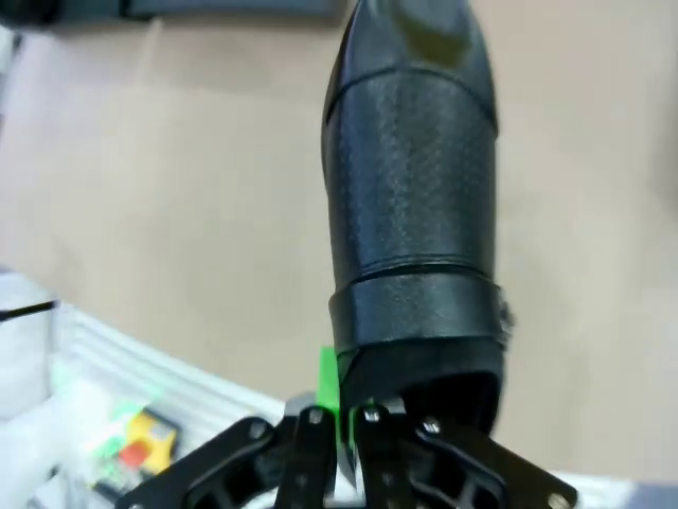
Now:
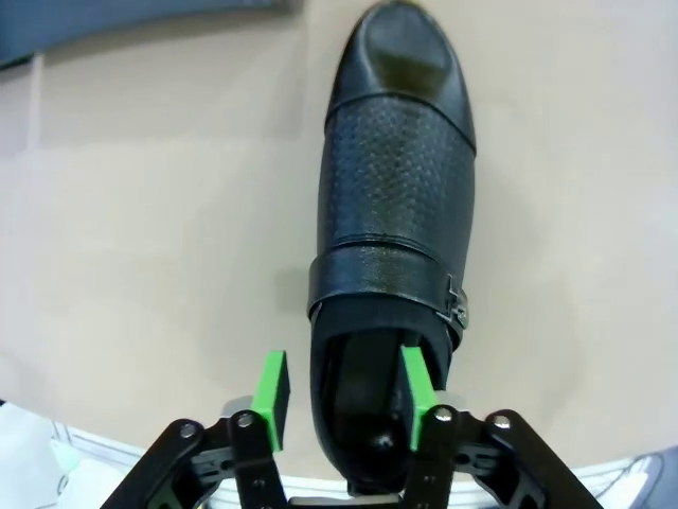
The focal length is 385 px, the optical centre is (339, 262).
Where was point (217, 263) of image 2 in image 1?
[253, 187]
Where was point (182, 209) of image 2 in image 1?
[239, 144]
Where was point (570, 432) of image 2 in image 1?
[518, 413]
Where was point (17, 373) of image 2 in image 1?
[58, 259]
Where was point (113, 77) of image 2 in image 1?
[214, 47]
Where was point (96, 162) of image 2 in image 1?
[186, 101]
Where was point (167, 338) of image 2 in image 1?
[198, 240]
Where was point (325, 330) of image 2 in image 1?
moved
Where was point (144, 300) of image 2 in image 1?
[190, 207]
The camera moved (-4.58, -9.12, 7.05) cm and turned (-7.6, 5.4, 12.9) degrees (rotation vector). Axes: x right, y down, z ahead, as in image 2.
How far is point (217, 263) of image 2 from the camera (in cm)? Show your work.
Same point in image 1: (253, 187)
Lens distortion: small
With the camera's turn undone = (253, 187) rotated by (7.6, -5.4, -12.9) degrees = (189, 157)
Disparity in y = 157 - 263 = -106 px
Pixels from centre = 157 - 262 = -105 px
Depth = (focal length * move down - pixels from centre * move ahead) / disparity = (385 * (-9.12) - (-105) * 7.05) / (-106) = (-3511.2 - (-740.25)) / (-106) = -2770.95 / (-106) = 26.1 cm
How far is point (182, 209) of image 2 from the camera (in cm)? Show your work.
Same point in image 1: (239, 144)
Lens distortion: too large to triangulate
Estimated depth ≈ 24.4 cm
